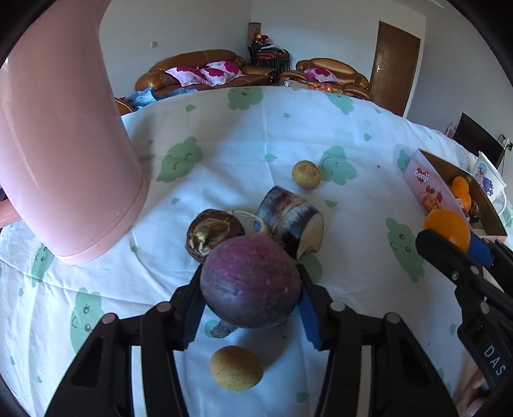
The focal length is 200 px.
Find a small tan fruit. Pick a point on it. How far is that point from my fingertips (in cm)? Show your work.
Where the fingertips would meet: pixel (250, 270), depth ≈ 13.1 cm
Small tan fruit: pixel (305, 173), depth ≈ 17.1 cm
Forward = object depth - fingertip depth = 17.1 - 13.1 = 4.0 cm
Right of the fingertips ≈ 5.0 cm
Down from the fingertips ≈ -7.7 cm
Distance = √(forward² + right² + down²) = √(4.0² + 5.0² + (-7.7)²) = 10.0 cm
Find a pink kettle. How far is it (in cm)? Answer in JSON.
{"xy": [102, 197], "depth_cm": 11.9}
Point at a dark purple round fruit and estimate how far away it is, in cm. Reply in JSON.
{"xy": [250, 281], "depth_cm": 7.7}
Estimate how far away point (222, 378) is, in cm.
7.1
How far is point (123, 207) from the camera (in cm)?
14.1
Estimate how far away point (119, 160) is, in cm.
13.1
